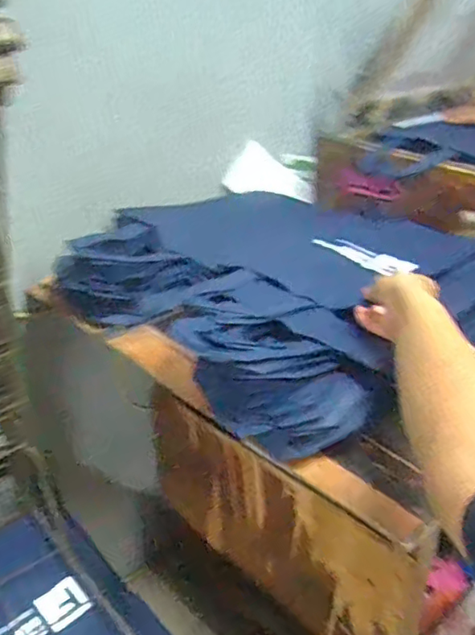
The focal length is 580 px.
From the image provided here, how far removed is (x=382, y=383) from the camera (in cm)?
56.4

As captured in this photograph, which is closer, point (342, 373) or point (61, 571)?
point (342, 373)

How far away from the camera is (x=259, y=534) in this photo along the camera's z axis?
3.368 ft

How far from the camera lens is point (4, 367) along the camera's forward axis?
77.4 cm

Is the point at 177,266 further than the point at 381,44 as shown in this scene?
No

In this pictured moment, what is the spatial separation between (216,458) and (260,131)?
629mm

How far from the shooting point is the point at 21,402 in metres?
0.796

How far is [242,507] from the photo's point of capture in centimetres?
103.8

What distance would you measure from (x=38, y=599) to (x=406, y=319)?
592 millimetres

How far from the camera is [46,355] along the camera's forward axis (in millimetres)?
1203

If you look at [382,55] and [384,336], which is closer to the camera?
[384,336]

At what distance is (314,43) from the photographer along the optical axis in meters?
1.077

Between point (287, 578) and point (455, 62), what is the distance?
42.01 inches

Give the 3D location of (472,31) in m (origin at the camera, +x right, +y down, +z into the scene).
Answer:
(0.459, -0.554, 1.145)

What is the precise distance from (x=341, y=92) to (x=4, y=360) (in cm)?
79.3

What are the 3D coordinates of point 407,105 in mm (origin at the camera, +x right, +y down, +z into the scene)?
(361, -449, 1250)

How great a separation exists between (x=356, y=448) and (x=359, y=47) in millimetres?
790

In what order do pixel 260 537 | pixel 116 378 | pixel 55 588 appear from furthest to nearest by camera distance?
pixel 116 378, pixel 260 537, pixel 55 588

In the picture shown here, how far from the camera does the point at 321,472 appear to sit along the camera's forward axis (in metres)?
0.548

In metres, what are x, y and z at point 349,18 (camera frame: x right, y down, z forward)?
(0.196, -0.520, 1.037)

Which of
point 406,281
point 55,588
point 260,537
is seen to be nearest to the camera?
point 406,281

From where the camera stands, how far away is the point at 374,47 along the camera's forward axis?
106.2 centimetres

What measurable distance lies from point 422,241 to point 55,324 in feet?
2.382
